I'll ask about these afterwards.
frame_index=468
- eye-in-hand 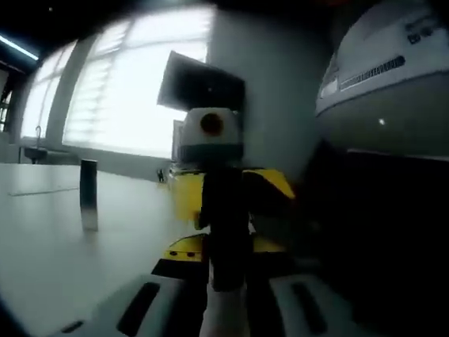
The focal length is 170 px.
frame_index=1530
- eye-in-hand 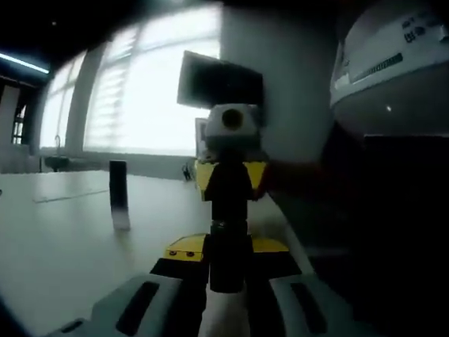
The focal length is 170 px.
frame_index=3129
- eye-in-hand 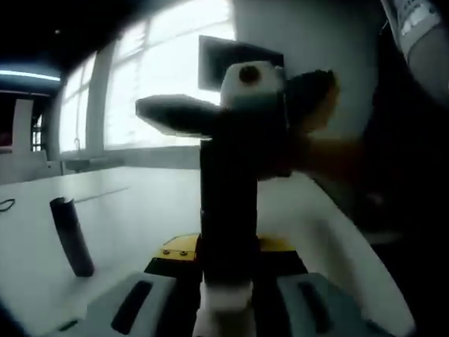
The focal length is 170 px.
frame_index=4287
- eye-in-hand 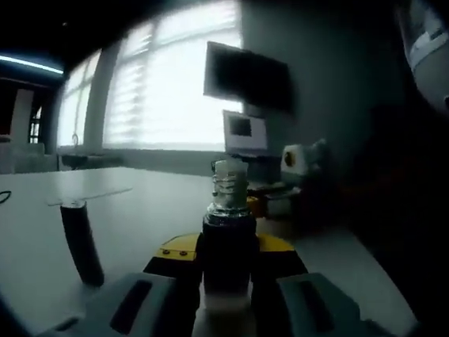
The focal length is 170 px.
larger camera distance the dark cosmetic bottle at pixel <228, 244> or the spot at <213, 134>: the spot at <213, 134>
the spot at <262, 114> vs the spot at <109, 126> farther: the spot at <109, 126>
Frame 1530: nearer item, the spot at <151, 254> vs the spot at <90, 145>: the spot at <151, 254>
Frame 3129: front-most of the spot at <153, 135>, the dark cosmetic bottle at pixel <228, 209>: the dark cosmetic bottle at pixel <228, 209>
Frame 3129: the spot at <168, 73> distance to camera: 1.41 m
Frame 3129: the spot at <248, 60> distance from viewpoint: 0.89 m
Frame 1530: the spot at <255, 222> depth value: 0.35 m
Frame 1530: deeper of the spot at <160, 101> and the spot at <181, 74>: the spot at <160, 101>
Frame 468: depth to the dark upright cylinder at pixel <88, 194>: 0.20 m
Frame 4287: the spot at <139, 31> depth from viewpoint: 1.59 m
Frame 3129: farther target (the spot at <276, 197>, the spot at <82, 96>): the spot at <82, 96>
